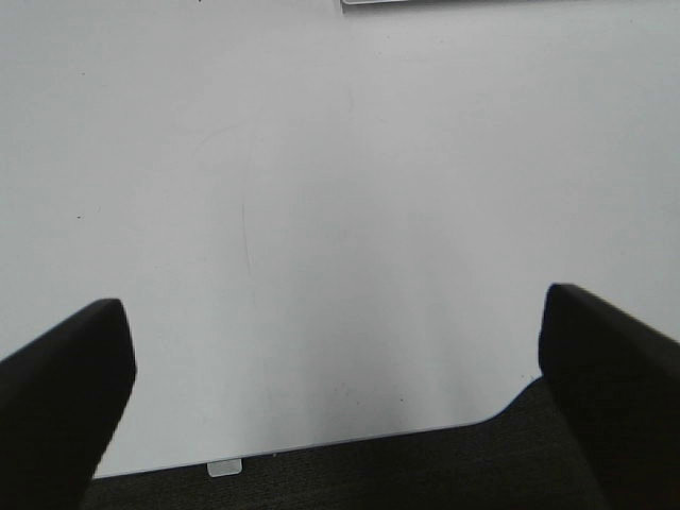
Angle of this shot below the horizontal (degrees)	68
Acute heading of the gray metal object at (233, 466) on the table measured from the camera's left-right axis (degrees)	5
